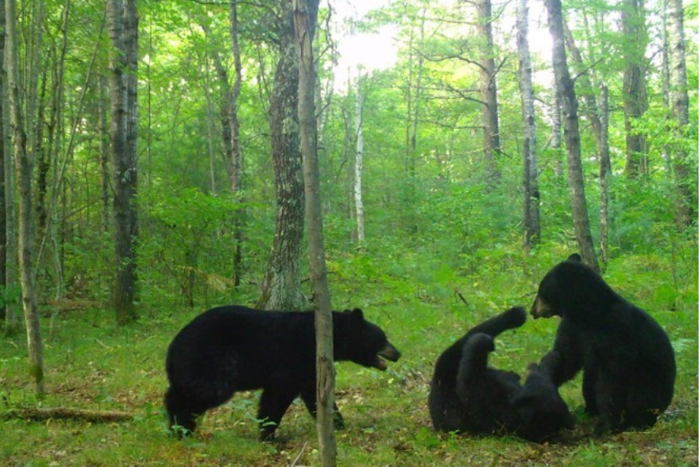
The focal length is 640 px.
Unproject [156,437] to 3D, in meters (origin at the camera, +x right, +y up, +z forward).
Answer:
(-1.87, -1.96, 6.14)

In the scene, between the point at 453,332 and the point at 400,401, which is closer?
the point at 400,401

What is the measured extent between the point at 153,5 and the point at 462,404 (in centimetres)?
1341

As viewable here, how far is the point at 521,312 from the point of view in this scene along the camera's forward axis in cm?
636

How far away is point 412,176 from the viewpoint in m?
27.5

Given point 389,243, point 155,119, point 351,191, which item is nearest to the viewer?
point 389,243

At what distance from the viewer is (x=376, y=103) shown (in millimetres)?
35281

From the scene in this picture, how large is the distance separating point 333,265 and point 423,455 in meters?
8.92

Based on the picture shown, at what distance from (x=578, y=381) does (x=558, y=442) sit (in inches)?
101

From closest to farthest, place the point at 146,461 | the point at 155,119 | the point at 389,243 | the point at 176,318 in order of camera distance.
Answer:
the point at 146,461 < the point at 176,318 < the point at 389,243 < the point at 155,119

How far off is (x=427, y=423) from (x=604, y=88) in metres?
11.8

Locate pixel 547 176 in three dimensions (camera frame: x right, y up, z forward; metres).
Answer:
(6.53, 1.88, 21.11)

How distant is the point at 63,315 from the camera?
567 inches

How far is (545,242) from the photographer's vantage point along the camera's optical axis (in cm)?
1588

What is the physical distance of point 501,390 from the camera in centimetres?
614

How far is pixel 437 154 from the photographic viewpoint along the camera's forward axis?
4059cm

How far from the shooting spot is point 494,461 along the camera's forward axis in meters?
5.24

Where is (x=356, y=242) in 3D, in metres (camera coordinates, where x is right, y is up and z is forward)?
(0.24, -0.35, 23.23)

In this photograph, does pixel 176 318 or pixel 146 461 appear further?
pixel 176 318

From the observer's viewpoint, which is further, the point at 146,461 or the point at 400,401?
the point at 400,401

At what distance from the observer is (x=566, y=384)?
795cm

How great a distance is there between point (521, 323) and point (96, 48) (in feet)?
24.6

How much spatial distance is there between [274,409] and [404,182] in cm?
2078
